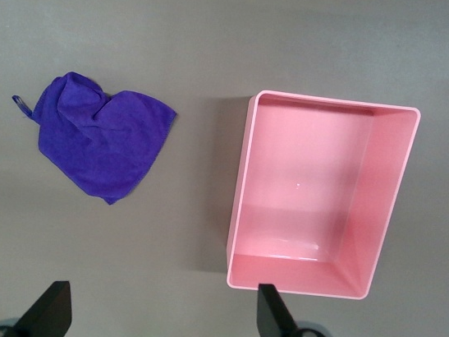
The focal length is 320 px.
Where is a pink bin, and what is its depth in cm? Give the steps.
Location: (323, 160)
Endpoints: (306, 293), (336, 99)
Size in the image = sqrt((336 - 306)^2 + (293 - 99)^2) = 196 px
Actual size: about 33.5 cm
Depth = focal length * actual size / size in the image = 320 * 33.5 / 196 = 54.7 cm
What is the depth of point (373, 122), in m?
0.56
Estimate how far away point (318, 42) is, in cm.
52.7
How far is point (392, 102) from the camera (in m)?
0.55
